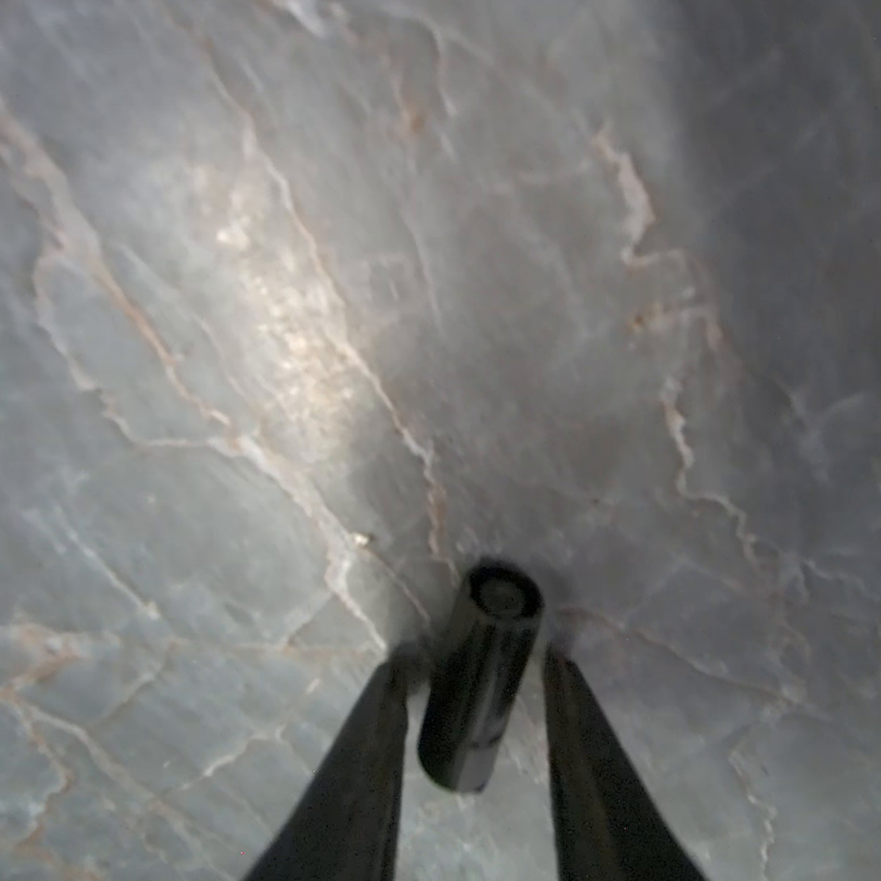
I'm curious how long the black cap is. Roughly is fine.
I'd guess 0.04 metres.
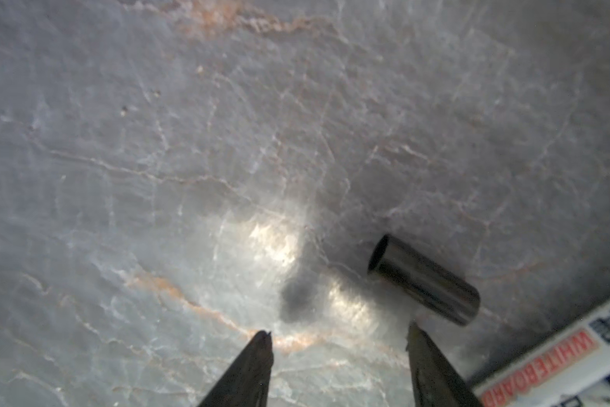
I'm curious how long the short black plastic pen cap is. Roughly is fine.
I'd guess 0.04 metres.
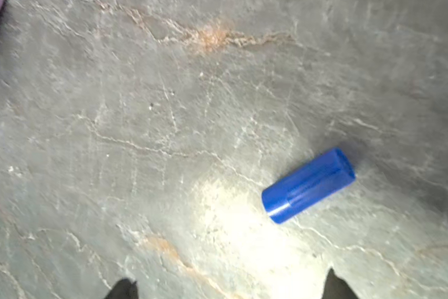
I'm curious how long the blue cap is. Roughly is fine.
I'd guess 0.04 metres.
